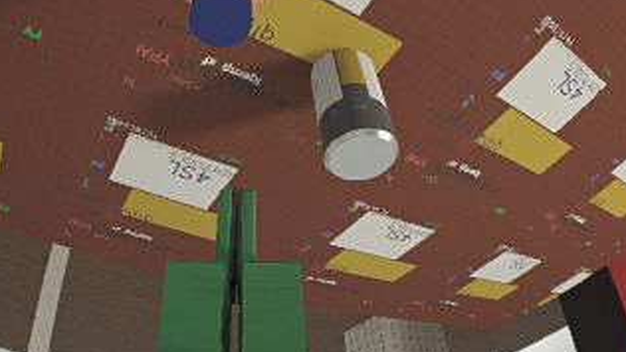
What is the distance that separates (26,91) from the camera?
447mm

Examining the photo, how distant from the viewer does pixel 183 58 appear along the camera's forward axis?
0.441 meters

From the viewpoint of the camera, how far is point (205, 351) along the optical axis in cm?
9.6

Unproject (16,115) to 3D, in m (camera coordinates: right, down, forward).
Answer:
(-0.351, -0.064, 0.472)

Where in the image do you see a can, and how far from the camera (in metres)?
(351, 115), 0.388 metres

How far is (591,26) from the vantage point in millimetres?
457

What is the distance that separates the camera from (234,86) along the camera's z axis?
0.476 m

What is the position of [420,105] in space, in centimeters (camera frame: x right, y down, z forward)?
(12.6, -7.9, 52.7)

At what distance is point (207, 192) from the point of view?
0.613 metres

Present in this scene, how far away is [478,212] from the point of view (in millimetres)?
726

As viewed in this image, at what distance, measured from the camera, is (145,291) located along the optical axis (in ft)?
8.006

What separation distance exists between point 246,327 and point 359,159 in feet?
1.008

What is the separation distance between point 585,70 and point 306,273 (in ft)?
1.835
